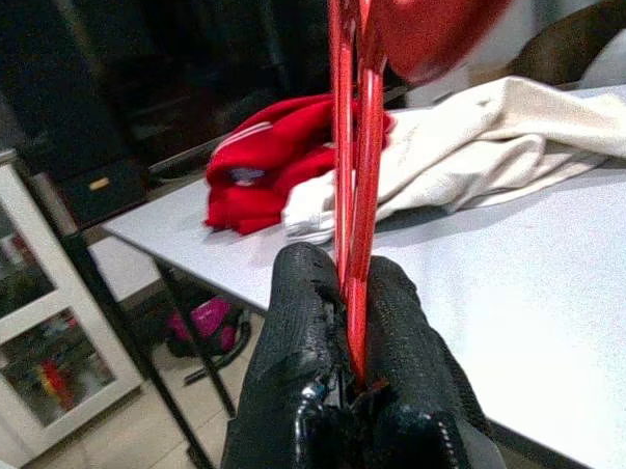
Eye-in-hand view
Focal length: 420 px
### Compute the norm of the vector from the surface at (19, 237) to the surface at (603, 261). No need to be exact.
1296 mm

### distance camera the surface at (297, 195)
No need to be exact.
461 mm

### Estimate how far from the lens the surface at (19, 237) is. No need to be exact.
1124 mm

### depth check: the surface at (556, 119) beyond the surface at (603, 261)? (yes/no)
Yes

